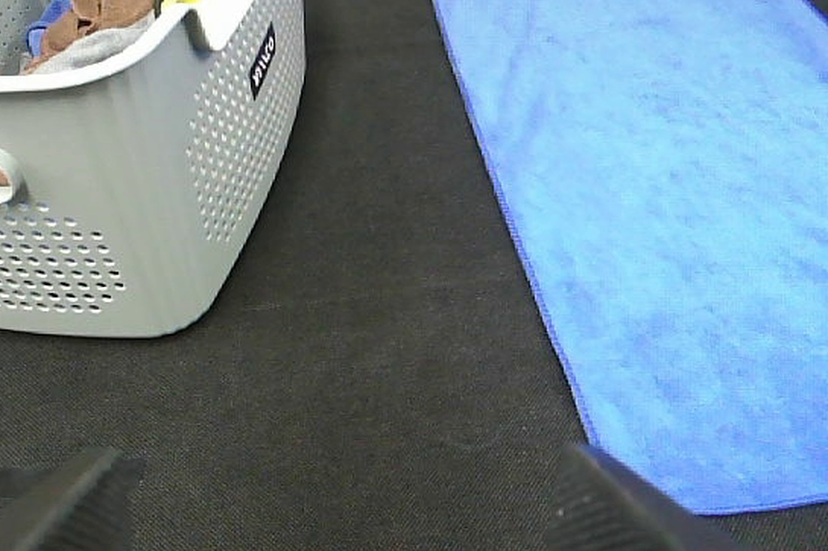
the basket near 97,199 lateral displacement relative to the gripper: 0.116 m left
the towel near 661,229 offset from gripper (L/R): 0.219 m right
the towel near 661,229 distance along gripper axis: 0.380 m
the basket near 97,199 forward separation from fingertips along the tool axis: 0.268 m
